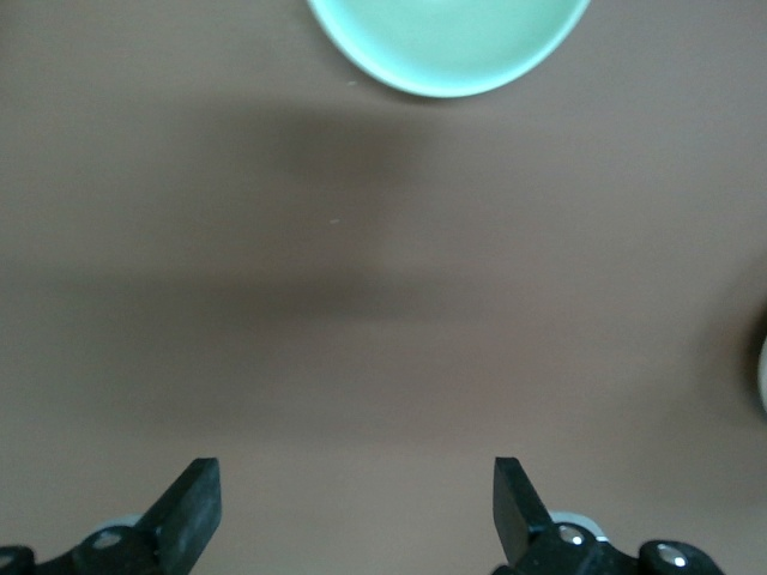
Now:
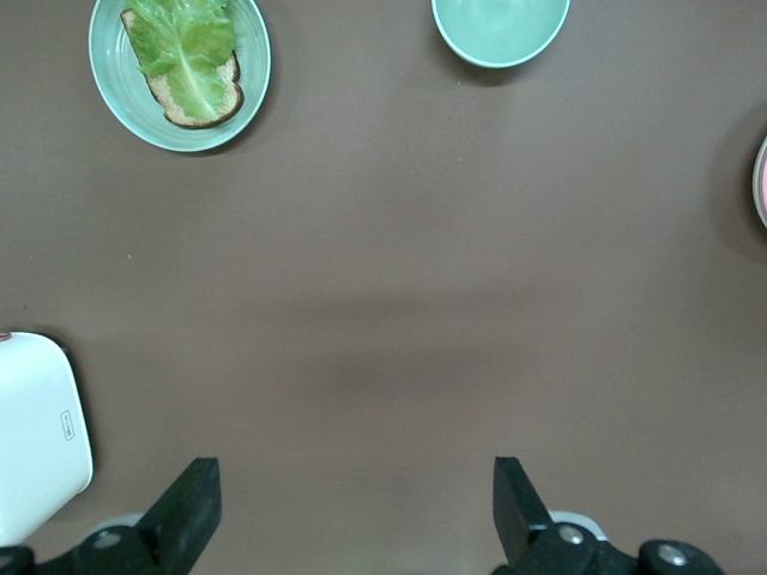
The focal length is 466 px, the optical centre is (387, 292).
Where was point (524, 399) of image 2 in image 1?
[384, 540]
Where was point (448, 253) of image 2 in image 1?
[297, 362]
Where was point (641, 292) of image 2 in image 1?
[567, 441]
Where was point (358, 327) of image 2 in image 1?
[146, 441]
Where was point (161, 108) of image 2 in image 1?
out of view
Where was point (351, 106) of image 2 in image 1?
[128, 86]
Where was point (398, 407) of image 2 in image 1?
hidden
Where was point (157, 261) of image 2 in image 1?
out of view
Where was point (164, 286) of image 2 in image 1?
out of view
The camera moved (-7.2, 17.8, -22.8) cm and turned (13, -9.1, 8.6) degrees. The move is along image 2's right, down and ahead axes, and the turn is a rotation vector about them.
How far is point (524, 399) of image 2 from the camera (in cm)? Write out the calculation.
Same point in image 1: (384, 540)
Lens distortion: small
With the camera's turn undone = (384, 540) rotated by (-13, 9.1, -8.6) degrees = (518, 695)
Disparity in y = 695 - 399 = 296 px
Pixels from centre = 695 - 292 = 403 px
Depth = (focal length · move down - pixels from centre · move ahead) / disparity = (466 · 17.8 - 403 · (-22.8)) / 296 = (8294.8 - (-9188.4)) / 296 = 17483.2 / 296 = 59.1 cm
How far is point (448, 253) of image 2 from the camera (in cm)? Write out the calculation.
Same point in image 1: (297, 362)
Lens distortion: small
With the camera's turn undone = (297, 362) rotated by (-13, 9.1, -8.6) degrees = (389, 482)
Disparity in y = 482 - 253 = 229 px
Pixels from centre = 482 - 292 = 190 px
Depth = (focal length · move down - pixels from centre · move ahead) / disparity = (466 · 17.8 - 190 · (-22.8)) / 229 = (8294.8 - (-4332)) / 229 = 12626.8 / 229 = 55.1 cm
